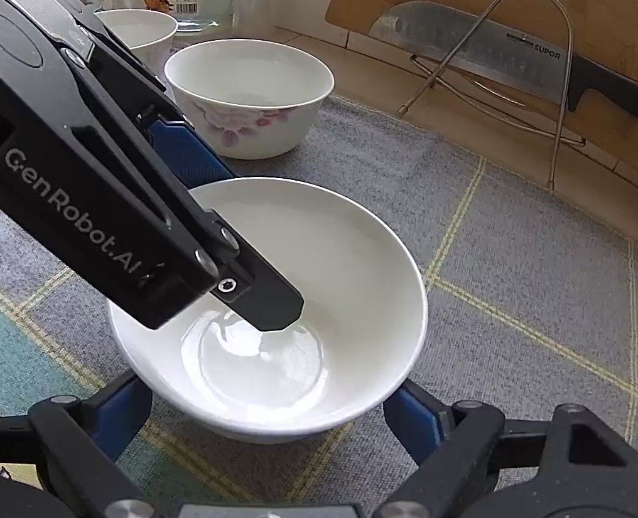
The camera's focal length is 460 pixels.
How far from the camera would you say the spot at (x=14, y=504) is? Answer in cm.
Relative to the camera, the spot at (x=14, y=504) sits at a depth of 5 cm.
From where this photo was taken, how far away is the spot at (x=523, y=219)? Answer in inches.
Measured from the camera, the spot at (x=523, y=219) is 13 in away.
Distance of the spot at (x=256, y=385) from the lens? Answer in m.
Seen from the camera, the spot at (x=256, y=385) lies at a depth of 0.16 m.
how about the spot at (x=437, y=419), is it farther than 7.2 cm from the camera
yes
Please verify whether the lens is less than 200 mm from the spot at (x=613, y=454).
yes
